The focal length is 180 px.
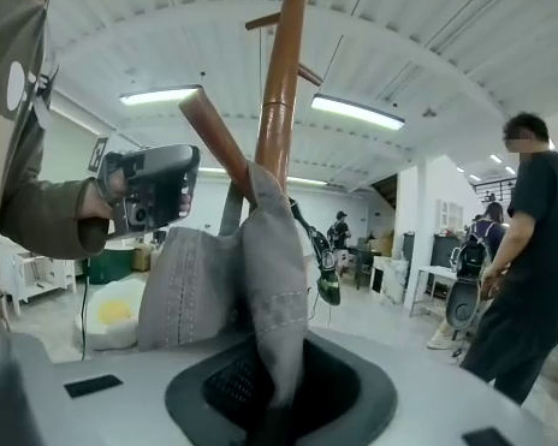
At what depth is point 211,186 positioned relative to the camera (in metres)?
5.262

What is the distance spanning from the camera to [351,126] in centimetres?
267.1

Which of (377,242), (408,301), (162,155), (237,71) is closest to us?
(162,155)

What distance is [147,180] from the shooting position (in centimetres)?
20.5

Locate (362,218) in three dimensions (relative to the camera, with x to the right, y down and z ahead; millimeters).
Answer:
(2579, -169, 5293)

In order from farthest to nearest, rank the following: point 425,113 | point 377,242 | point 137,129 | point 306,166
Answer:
point 306,166, point 377,242, point 137,129, point 425,113

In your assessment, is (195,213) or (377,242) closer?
(377,242)

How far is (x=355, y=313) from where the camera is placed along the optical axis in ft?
8.011

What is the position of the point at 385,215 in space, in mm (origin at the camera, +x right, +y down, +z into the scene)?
(3337, -259, 5199)

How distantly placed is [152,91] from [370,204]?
224.30 inches

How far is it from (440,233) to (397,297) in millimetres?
1376

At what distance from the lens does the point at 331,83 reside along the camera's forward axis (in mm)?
1838

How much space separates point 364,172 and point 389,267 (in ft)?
8.448

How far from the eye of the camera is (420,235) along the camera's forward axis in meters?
2.534

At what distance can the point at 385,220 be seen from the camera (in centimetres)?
520.2

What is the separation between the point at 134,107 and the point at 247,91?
2.015 meters

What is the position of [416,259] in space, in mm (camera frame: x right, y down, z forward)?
(2297, 578, 2540)

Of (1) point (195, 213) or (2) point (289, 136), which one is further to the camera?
(1) point (195, 213)

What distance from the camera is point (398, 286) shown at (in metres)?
2.815

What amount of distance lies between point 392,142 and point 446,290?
273.0 centimetres

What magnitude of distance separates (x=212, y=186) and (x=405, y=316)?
5588 millimetres

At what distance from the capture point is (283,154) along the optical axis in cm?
15.9

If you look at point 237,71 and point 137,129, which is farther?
point 137,129
